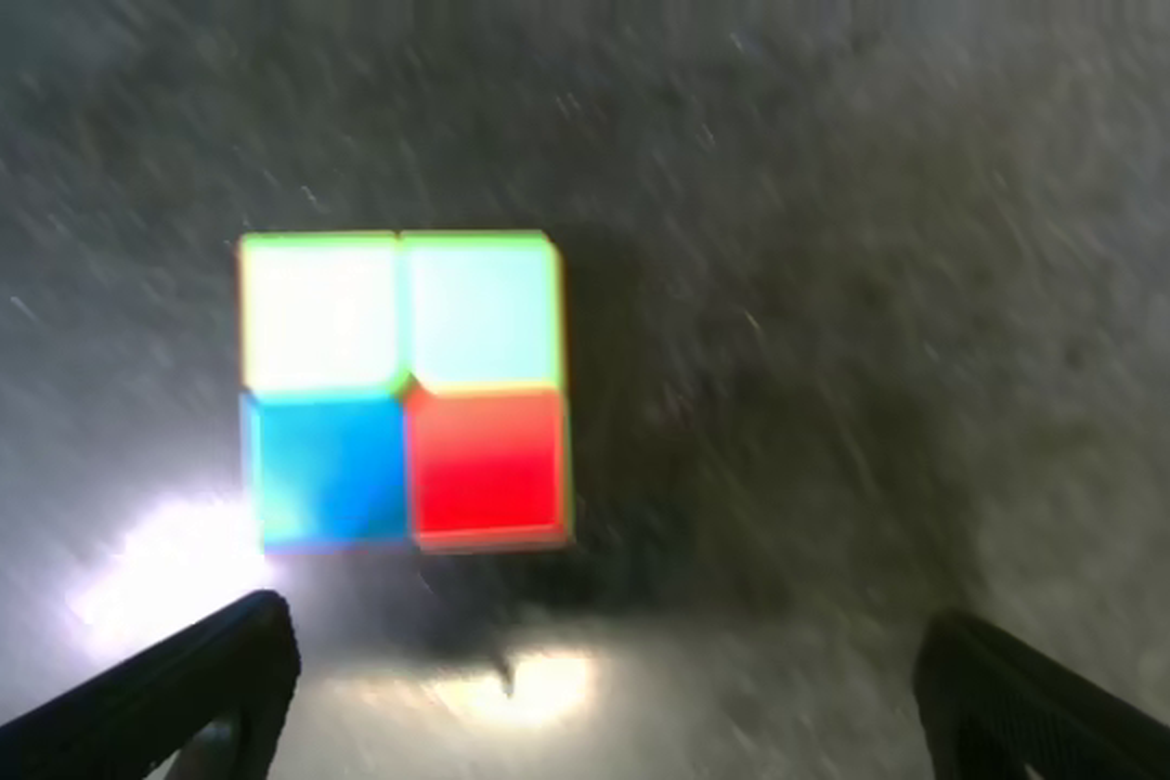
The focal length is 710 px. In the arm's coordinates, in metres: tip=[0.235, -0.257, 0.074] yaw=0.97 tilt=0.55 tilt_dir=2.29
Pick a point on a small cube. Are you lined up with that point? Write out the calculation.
Small cube: at (399, 388)
Going straight down, the gripper lands at: (565, 532)
Gap right in the image ≈ -0.032 m
Gap up in the image ≈ 0.031 m
Image right, in the arm's axes = (cos(yaw), sin(yaw)) = (cos(0.97), sin(0.97)) = (0.565, 0.825)
Image up, in the arm's axes = (-sin(yaw), cos(yaw)) = (-0.825, 0.565)
Move = gap right × image right + gap up × image up = -0.032 × (0.565, 0.825) + 0.031 × (-0.825, 0.565) = (-0.044, -0.009) m
Target = tip + move = (0.235, -0.257) + (-0.044, -0.009) = (0.191, -0.266) m
Distance to move = √((-0.044)² + (-0.009)²) = 0.045 m
Lined up (within 0.02 m)? 0.045 ≥ 0.02, so no
